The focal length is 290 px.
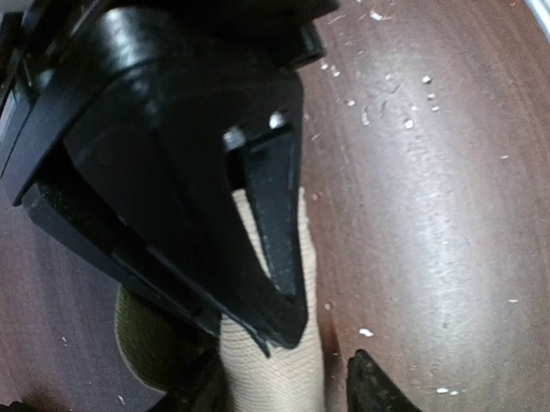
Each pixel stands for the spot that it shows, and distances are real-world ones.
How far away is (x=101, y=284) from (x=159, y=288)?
0.09m

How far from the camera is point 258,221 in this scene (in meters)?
0.07

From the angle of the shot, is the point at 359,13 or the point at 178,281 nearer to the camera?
the point at 178,281

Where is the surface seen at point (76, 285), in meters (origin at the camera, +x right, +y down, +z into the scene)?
(-0.108, 0.037, 0.123)

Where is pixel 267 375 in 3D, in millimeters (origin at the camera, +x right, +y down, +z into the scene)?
(-4, 46, 74)

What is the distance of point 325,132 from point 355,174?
0.068 feet

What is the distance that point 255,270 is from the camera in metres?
0.06

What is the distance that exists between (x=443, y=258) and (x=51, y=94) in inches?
5.07

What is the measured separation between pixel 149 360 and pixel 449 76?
0.545ft

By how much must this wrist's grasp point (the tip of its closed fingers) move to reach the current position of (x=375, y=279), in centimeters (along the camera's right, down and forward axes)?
(3.5, -2.8, 1.4)

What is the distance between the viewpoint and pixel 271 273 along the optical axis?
76mm

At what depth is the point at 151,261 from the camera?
61 mm

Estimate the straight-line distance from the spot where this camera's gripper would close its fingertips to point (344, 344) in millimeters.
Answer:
27

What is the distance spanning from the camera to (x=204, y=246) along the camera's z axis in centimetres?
4.7

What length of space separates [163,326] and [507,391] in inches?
6.38

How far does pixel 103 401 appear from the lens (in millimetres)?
119

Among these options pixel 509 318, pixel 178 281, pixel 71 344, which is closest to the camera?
pixel 178 281

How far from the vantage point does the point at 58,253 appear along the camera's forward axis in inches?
4.93

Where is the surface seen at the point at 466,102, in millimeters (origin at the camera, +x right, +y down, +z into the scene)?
(82, -50, 104)

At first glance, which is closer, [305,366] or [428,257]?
[305,366]

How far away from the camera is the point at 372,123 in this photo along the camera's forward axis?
109 mm

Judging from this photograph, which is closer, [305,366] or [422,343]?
[305,366]

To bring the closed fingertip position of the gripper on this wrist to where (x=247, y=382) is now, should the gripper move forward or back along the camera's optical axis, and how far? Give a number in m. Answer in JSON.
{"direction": "back", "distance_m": 0.018}

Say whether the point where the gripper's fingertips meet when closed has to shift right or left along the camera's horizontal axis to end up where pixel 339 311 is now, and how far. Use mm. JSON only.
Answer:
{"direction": "right", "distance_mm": 21}

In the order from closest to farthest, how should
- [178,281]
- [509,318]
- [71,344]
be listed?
[178,281], [509,318], [71,344]

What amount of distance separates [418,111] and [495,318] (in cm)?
9.8

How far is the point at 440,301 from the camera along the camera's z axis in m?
0.10
